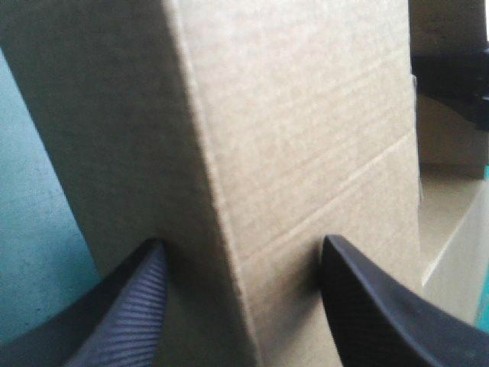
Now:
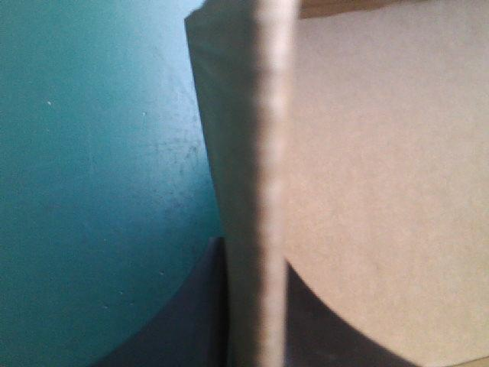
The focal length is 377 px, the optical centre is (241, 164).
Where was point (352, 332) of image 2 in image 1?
on the gripper
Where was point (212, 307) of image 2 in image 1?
on the gripper
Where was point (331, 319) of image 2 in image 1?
on the gripper
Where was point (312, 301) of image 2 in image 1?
on the gripper
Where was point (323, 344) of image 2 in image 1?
on the gripper
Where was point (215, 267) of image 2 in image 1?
on the gripper
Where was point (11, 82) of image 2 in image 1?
out of view
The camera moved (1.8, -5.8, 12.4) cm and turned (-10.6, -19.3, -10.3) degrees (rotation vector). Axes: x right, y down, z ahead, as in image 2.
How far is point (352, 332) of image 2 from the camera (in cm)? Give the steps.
Same point in image 1: it moves with the camera, so can't triangulate
Estimated depth: about 6.9 cm
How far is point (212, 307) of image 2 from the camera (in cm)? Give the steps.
Same point in image 1: it moves with the camera, so can't triangulate
Estimated depth: about 7.8 cm
